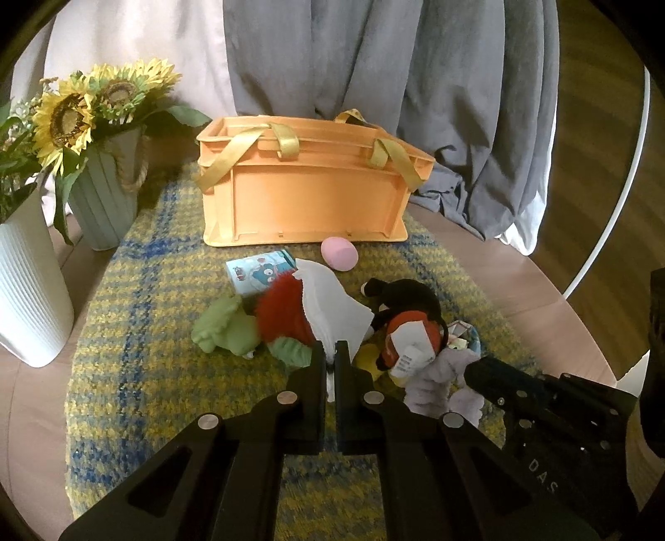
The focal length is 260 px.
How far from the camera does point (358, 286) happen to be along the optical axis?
293mm

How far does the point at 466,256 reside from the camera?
0.41 m

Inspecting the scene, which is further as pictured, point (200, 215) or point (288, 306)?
point (200, 215)

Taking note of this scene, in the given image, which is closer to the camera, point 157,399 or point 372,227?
point 157,399

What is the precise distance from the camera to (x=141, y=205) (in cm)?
31.7

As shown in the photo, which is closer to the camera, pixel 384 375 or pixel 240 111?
pixel 384 375

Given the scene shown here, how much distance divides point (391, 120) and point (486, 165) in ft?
0.76

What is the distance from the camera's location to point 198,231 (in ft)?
1.04

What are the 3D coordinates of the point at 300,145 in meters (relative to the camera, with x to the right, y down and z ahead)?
(-0.030, -0.141, 0.234)

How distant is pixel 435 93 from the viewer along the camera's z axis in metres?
0.37

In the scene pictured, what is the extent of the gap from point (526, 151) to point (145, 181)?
71.5cm

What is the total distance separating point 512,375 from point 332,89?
0.48 metres

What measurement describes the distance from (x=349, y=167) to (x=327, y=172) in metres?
0.03

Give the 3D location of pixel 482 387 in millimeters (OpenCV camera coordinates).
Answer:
(89, 61, 120)

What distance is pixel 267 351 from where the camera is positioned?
21.0 cm

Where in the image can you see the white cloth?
(333,310)

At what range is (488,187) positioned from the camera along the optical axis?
0.45m

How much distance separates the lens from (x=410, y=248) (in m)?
0.38
